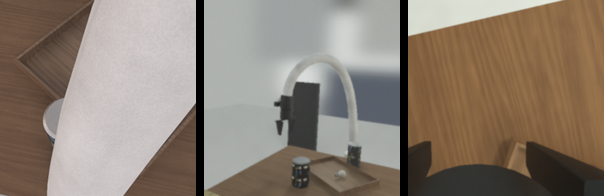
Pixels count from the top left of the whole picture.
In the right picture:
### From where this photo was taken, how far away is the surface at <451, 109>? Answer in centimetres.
Its depth is about 29 centimetres.

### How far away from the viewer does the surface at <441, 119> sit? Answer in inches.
11 inches from the camera.

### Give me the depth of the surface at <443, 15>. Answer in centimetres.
The surface at <443, 15> sits about 95 centimetres away.

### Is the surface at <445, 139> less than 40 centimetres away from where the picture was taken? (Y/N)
Y.

